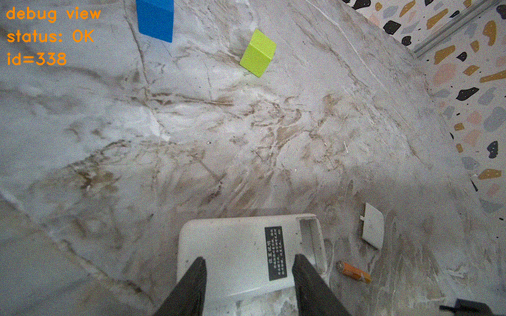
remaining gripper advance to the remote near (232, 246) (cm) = 3.3
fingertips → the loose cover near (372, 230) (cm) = 20.8
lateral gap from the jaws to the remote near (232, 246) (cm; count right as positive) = -1.1
